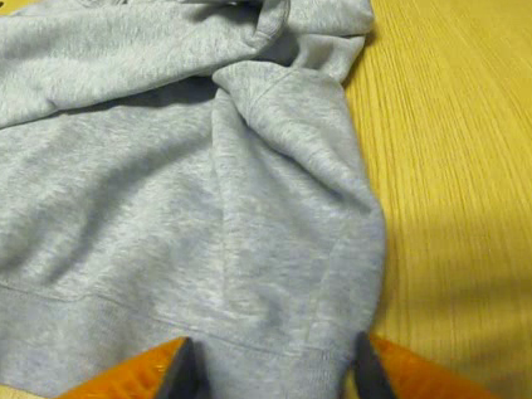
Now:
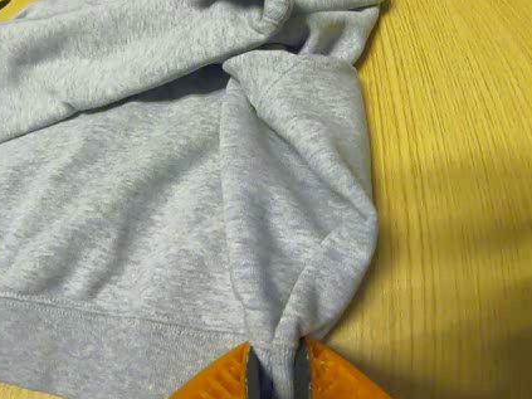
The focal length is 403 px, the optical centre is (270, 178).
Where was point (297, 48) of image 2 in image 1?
[287, 64]
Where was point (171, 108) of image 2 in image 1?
[155, 114]
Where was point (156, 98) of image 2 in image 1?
[141, 104]
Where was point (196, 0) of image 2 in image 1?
[191, 13]
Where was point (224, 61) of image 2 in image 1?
[214, 70]
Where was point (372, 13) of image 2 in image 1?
[359, 42]
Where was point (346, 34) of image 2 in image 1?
[333, 57]
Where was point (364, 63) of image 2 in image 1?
[349, 87]
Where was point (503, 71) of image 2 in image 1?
[484, 111]
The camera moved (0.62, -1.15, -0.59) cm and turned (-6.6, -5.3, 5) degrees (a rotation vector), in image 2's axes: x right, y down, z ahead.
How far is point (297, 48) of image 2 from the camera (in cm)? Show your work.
Match in image 1: (287, 64)
Lens distortion: too large to triangulate
Estimated depth ≈ 24.3 cm
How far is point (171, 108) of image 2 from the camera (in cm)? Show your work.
Match in image 1: (155, 114)
Lens distortion: too large to triangulate
Estimated depth ≈ 23.5 cm
